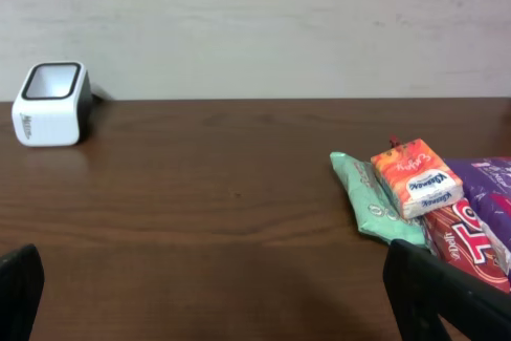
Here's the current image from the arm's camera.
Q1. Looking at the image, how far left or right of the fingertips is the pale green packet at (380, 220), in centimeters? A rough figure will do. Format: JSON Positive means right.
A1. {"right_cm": 16}

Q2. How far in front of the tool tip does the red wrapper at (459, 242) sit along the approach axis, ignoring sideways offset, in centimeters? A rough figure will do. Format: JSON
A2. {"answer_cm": 15}

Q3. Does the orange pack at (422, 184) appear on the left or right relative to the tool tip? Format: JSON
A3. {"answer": "right"}

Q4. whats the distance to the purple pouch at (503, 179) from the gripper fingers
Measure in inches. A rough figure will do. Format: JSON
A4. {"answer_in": 14}

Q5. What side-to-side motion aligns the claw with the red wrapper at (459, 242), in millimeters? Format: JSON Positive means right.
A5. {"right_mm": 207}

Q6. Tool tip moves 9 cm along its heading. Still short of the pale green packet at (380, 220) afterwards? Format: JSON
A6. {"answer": true}

